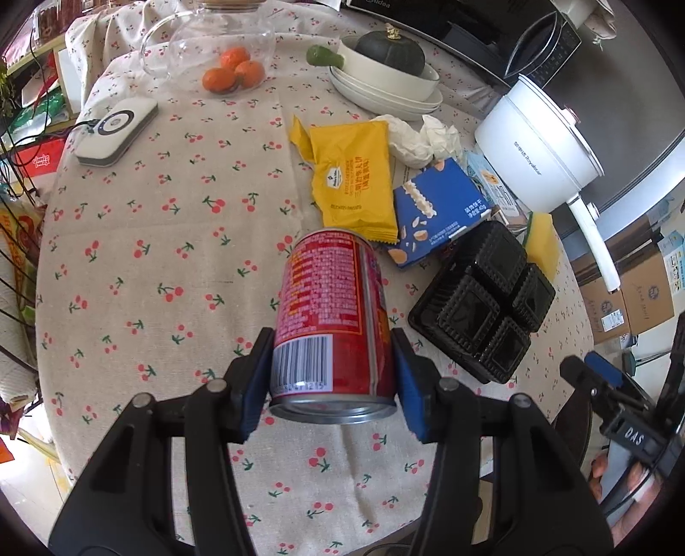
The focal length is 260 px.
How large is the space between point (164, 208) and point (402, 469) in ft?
0.87

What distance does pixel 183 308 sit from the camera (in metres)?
0.15

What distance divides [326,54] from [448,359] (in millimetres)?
360

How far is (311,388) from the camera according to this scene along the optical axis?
3.09 inches

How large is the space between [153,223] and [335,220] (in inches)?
5.52

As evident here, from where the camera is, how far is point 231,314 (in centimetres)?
15.8

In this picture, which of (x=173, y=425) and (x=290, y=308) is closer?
(x=173, y=425)

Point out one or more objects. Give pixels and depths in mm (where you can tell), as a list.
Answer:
- glass teapot (206, 47)
- blue biscuit box (437, 210): 190 mm
- red drink can (334, 317): 93 mm
- black plastic tray (484, 300): 170 mm
- yellow snack wrapper (353, 180): 211 mm

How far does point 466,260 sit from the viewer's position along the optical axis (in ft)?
0.58

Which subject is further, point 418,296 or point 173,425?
point 418,296

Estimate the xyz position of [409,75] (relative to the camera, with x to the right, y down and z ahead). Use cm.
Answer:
(9.5, -23.5, 24.6)

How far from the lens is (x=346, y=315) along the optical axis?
94mm

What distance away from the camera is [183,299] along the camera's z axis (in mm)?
150

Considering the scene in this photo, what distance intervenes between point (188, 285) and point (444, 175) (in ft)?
0.68

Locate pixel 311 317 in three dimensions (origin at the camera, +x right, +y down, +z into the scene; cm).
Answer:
(-0.7, 1.8, 9.4)

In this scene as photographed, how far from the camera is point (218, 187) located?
191 millimetres

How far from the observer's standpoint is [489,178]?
268 millimetres

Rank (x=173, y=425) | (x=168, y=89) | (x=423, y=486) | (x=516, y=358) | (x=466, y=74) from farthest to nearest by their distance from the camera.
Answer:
(x=466, y=74) → (x=168, y=89) → (x=516, y=358) → (x=423, y=486) → (x=173, y=425)
